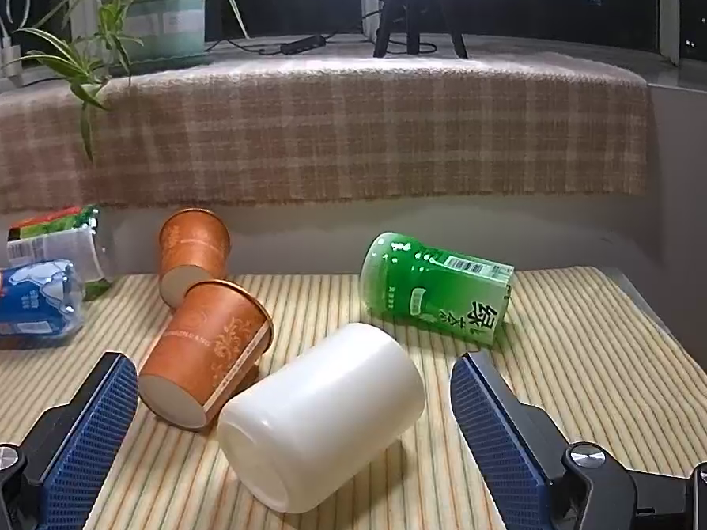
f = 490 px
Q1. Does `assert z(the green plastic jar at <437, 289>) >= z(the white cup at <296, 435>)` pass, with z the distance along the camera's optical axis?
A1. Yes

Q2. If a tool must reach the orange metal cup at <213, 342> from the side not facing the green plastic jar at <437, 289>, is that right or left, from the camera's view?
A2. Left

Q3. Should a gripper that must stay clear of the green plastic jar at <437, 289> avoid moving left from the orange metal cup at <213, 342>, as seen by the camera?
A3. No

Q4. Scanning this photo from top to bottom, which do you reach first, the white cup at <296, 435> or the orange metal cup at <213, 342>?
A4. The orange metal cup

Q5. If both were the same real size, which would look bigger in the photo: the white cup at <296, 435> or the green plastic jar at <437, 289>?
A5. The white cup

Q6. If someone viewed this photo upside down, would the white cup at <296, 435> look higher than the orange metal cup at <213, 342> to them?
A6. Yes

